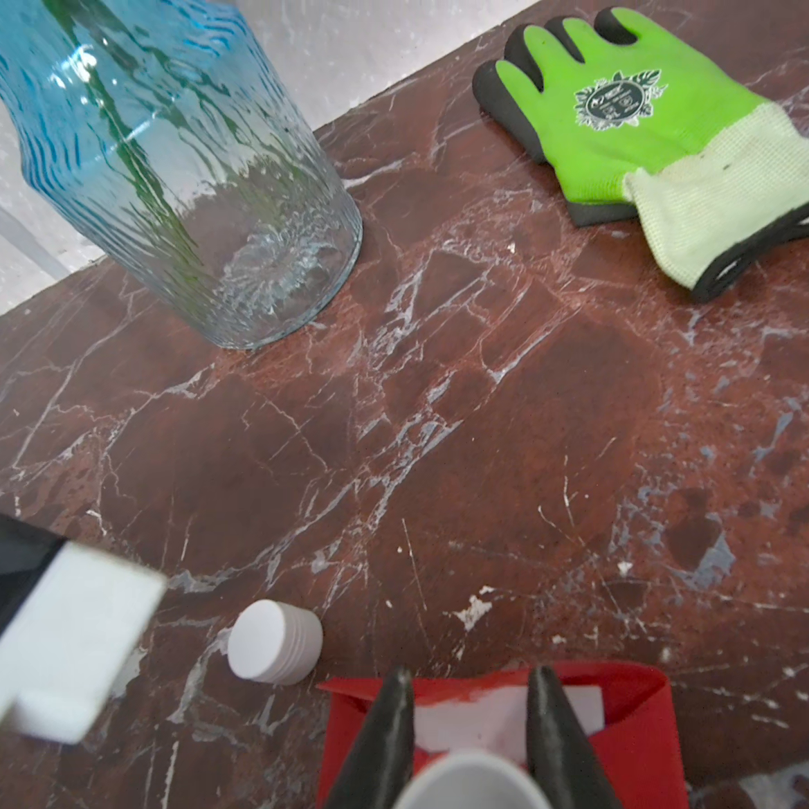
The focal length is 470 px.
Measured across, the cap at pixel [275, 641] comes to 3.2 centimeters.
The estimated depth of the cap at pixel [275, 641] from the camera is 15.6 centimeters.
